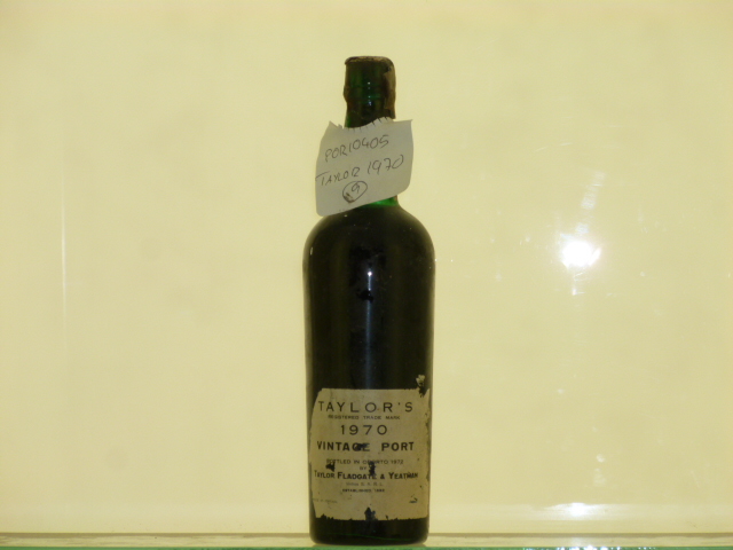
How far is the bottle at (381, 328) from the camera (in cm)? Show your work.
Endpoints: (372, 57), (372, 544)
Real size ≈ 29.7 cm
Size in pixels = 544 - 57 = 487 px
Focal length ≈ 3640 px
Distance = focal length · real size / size in pixels = 3640 · 29.7 / 487 = 222.0 cm
